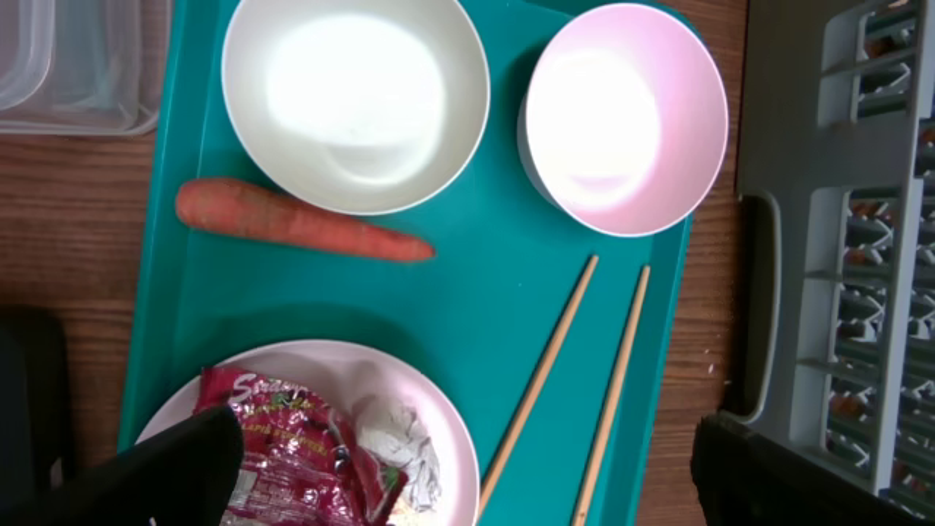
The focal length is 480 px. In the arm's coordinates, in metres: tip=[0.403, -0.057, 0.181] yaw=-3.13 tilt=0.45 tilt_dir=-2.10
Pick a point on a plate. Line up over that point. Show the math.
Plate: pixel (342, 370)
Going straight down, the gripper lands at: (389, 300)
Offset right in the image ~ -0.025 m
Offset up in the image ~ -0.036 m
Image right, in the arm's axes = (cos(yaw), sin(yaw)) = (cos(-3.13), sin(-3.13)) = (-1.000, -0.012)
Image up, in the arm's axes = (-sin(yaw), cos(yaw)) = (0.012, -1.000)
Move = offset right * image right + offset up * image up = -0.025 * (-1.000, -0.012) + (-0.036) * (0.012, -1.000) = (0.025, 0.036) m
Goal = tip + move = (0.403, -0.057) + (0.025, 0.036) = (0.428, -0.021) m
Length of the move = sqrt(0.025**2 + 0.036**2) = 0.044 m
Lined up before moving (within 0.02 m)? 0.044 >= 0.02, so no
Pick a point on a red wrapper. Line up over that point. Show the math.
Red wrapper: pixel (316, 482)
Going straight down, the gripper lands at: (389, 300)
Offset right in the image ~ -0.040 m
Offset up in the image ~ -0.091 m
Image right, in the arm's axes = (cos(yaw), sin(yaw)) = (cos(-3.13), sin(-3.13)) = (-1.000, -0.012)
Image up, in the arm's axes = (-sin(yaw), cos(yaw)) = (0.012, -1.000)
Move = offset right * image right + offset up * image up = -0.040 * (-1.000, -0.012) + (-0.091) * (0.012, -1.000) = (0.039, 0.091) m
Goal = tip + move = (0.403, -0.057) + (0.039, 0.091) = (0.442, 0.034) m
Length of the move = sqrt(0.039**2 + 0.091**2) = 0.099 m
Lined up before moving (within 0.02 m)? 0.099 >= 0.02, so no
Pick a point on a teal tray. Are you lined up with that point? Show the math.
Teal tray: pixel (459, 313)
Going straight down, the gripper lands at: (389, 300)
Offset right in the image ~ 0.042 m
Offset up in the image ~ -0.008 m
Image right, in the arm's axes = (cos(yaw), sin(yaw)) = (cos(-3.13), sin(-3.13)) = (-1.000, -0.012)
Image up, in the arm's axes = (-sin(yaw), cos(yaw)) = (0.012, -1.000)
Move = offset right * image right + offset up * image up = 0.042 * (-1.000, -0.012) + (-0.008) * (0.012, -1.000) = (-0.042, 0.007) m
Goal = tip + move = (0.403, -0.057) + (-0.042, 0.007) = (0.361, -0.050) m
Length of the move = sqrt((-0.042)**2 + 0.007**2) = 0.043 m
Lined up (within 0.02 m)? 0.043 >= 0.02, so no
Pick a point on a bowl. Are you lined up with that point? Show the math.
Bowl: pixel (355, 75)
Going straight down, the gripper lands at: (389, 300)
Offset right in the image ~ -0.019 m
Offset up in the image ~ 0.121 m
Image right, in the arm's axes = (cos(yaw), sin(yaw)) = (cos(-3.13), sin(-3.13)) = (-1.000, -0.012)
Image up, in the arm's axes = (-sin(yaw), cos(yaw)) = (0.012, -1.000)
Move = offset right * image right + offset up * image up = -0.019 * (-1.000, -0.012) + 0.121 * (0.012, -1.000) = (0.020, -0.121) m
Goal = tip + move = (0.403, -0.057) + (0.020, -0.121) = (0.423, -0.178) m
Length of the move = sqrt(0.020**2 + (-0.121)**2) = 0.123 m
Lined up (within 0.02 m)? 0.123 >= 0.02, so no
